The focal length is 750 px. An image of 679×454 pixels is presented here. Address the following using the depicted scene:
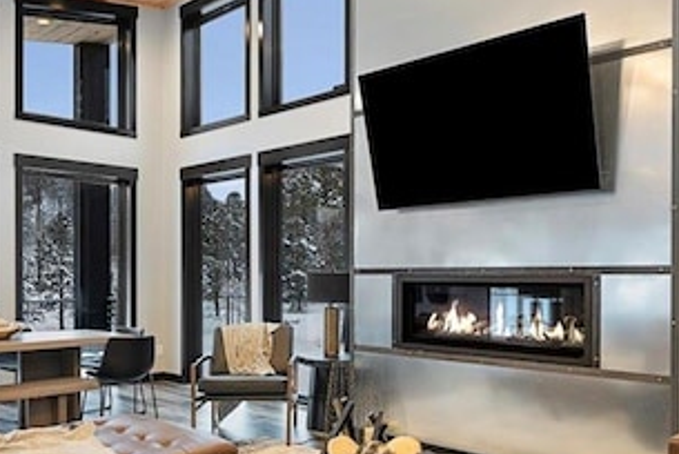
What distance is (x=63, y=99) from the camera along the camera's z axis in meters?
8.05

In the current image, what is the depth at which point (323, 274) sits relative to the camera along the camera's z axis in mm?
5635

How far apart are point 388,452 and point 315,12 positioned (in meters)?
5.24

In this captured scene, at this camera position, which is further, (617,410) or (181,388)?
(181,388)

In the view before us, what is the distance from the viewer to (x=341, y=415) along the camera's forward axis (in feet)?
9.22

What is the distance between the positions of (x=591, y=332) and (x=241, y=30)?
5125 millimetres

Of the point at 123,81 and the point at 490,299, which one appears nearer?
the point at 490,299

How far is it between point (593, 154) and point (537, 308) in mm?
986

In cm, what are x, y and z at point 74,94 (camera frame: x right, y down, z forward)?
(-277, -138, 816)

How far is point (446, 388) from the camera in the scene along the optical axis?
4.84m

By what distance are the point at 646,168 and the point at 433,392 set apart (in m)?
2.01

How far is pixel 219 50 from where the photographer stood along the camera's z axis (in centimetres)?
814

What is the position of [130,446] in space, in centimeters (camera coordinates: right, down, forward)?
(-88, 93, 318)

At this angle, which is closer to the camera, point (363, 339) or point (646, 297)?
point (646, 297)

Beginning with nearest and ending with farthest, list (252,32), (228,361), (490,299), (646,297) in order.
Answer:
1. (646,297)
2. (490,299)
3. (228,361)
4. (252,32)

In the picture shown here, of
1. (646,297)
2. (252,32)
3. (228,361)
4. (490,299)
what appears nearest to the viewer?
(646,297)

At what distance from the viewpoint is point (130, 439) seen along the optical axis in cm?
330

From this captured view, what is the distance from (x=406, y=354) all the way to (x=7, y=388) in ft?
8.80

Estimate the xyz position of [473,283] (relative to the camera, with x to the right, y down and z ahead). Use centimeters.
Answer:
(86, 37, 475)

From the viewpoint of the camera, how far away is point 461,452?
4.72m

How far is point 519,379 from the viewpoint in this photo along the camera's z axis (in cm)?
441

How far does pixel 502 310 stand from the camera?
4623 millimetres

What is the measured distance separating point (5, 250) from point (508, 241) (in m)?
5.14
